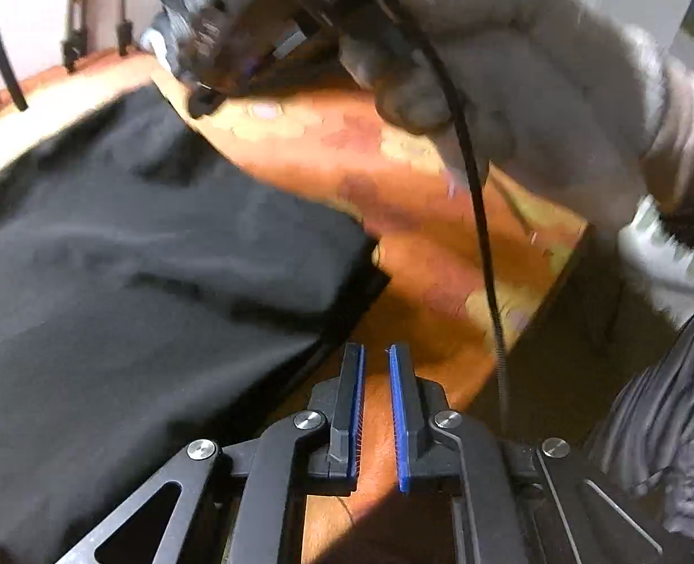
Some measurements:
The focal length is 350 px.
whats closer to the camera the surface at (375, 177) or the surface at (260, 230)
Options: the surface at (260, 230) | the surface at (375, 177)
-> the surface at (260, 230)
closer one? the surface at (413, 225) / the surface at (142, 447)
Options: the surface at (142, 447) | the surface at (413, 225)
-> the surface at (142, 447)
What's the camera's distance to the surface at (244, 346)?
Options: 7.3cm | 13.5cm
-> 13.5cm
